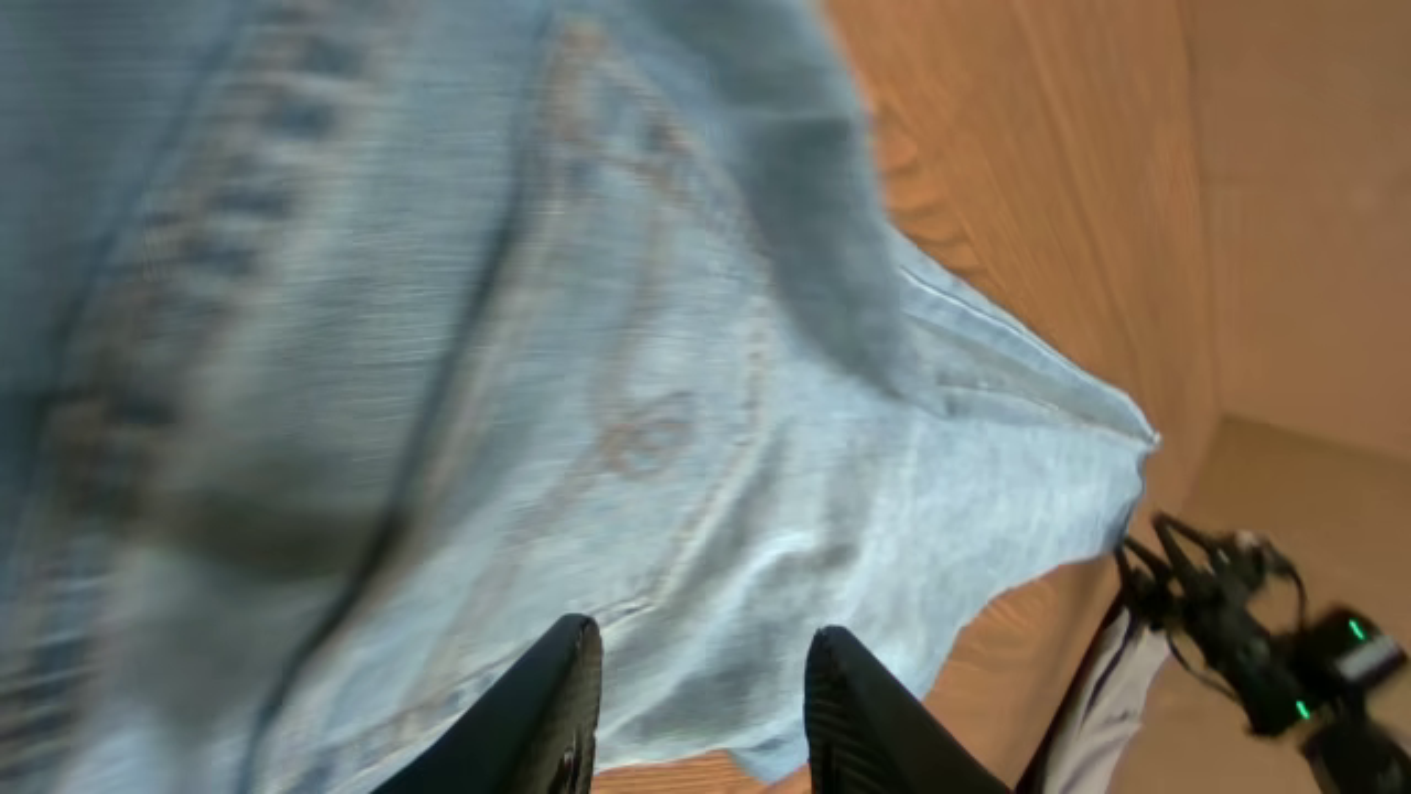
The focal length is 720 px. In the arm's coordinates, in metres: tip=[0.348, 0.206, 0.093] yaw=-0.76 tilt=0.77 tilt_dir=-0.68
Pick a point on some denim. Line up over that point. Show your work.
Denim: at (492, 351)
Where the gripper would land: (388, 412)
Offset right in the image: about 0.026 m
Offset up in the image: about 0.009 m
Image right, in the arm's axes = (cos(yaw), sin(yaw)) = (cos(-0.76), sin(-0.76)) = (0.725, -0.689)
Image up, in the arm's axes = (-sin(yaw), cos(yaw)) = (0.689, 0.725)
Move = offset right * image right + offset up * image up = 0.026 * (0.725, -0.689) + 0.009 * (0.689, 0.725) = (0.025, -0.011) m
Target = tip + move = (0.348, 0.206) + (0.025, -0.011) = (0.373, 0.195) m
Distance to move = sqrt(0.025^2 + (-0.011)^2) = 0.027 m
Lined up to begin with (within 0.02 m)? 0.027 >= 0.02, so no
